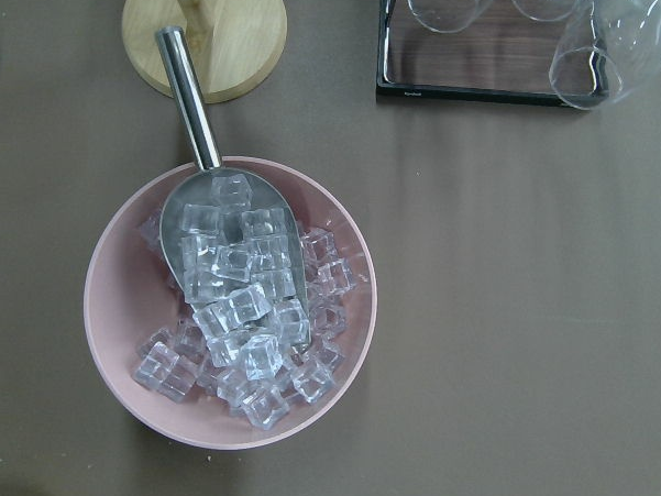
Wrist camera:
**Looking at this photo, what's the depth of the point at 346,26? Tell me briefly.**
0.484 metres from the camera.

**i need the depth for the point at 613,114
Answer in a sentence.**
The camera is 0.479 metres from the point at 613,114.

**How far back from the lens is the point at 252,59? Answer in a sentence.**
The point at 252,59 sits about 0.464 metres away.

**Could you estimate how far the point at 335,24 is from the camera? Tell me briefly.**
0.483 metres, roughly.

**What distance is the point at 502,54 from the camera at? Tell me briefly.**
Roughly 0.474 metres.

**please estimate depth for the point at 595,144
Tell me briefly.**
0.473 metres.

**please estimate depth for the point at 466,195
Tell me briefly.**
Estimated at 0.463 metres.

